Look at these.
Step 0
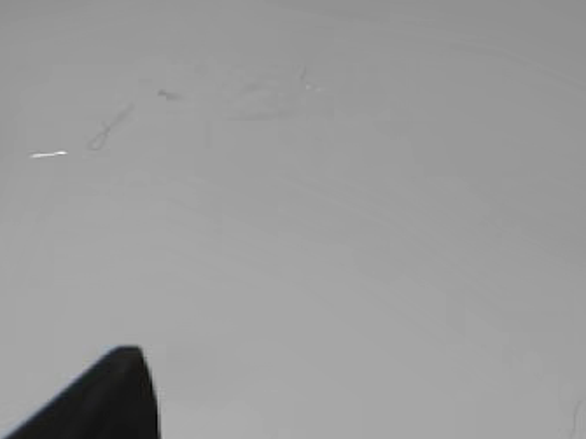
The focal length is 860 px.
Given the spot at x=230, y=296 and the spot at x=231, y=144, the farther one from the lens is the spot at x=231, y=144.
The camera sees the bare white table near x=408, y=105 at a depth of 43.9 cm.
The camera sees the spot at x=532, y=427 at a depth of 32.6 cm.
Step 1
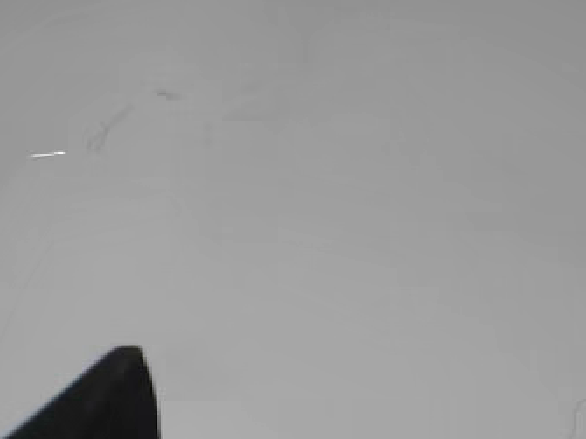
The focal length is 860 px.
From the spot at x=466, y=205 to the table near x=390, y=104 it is 7.5 cm.
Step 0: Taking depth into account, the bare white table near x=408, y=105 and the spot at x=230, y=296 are 14.2 cm apart.
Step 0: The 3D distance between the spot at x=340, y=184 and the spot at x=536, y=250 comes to 9.7 cm.
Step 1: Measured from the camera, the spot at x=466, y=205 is 39.6 cm away.
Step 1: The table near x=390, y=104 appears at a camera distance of 44.0 cm.
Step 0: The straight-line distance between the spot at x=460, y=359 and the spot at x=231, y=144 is 15.9 cm.
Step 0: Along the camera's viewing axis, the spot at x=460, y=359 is 34.6 cm out.
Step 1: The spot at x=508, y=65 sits 45.4 cm from the camera.
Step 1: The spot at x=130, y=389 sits 10.9 cm from the camera.
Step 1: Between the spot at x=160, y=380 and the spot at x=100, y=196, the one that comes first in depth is the spot at x=160, y=380.
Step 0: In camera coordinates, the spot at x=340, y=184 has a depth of 40.8 cm.
